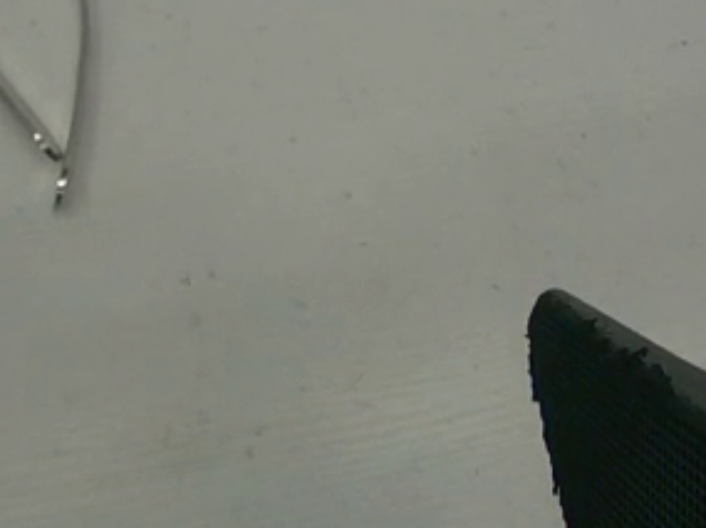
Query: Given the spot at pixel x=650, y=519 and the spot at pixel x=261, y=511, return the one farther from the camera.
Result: spot at pixel x=261, y=511
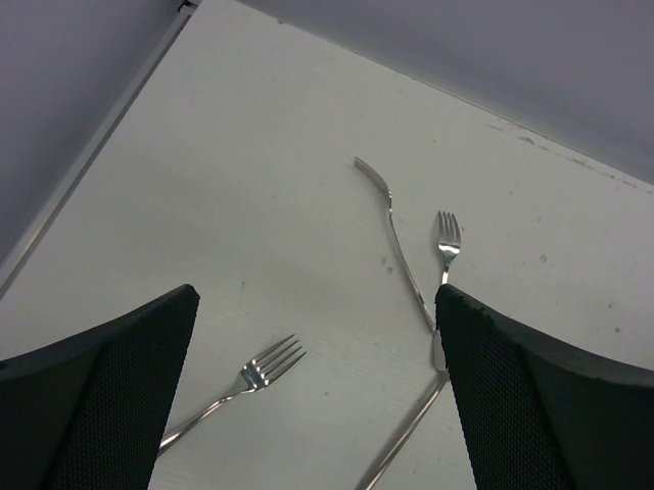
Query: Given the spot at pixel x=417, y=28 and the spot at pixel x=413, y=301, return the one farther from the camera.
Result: spot at pixel x=417, y=28
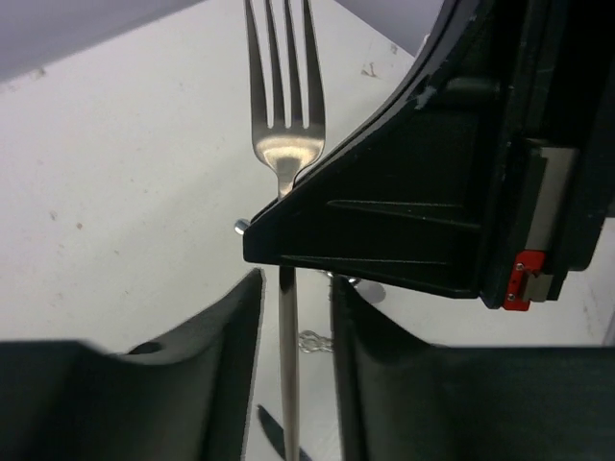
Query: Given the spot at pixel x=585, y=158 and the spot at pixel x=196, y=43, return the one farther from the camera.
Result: spot at pixel x=196, y=43
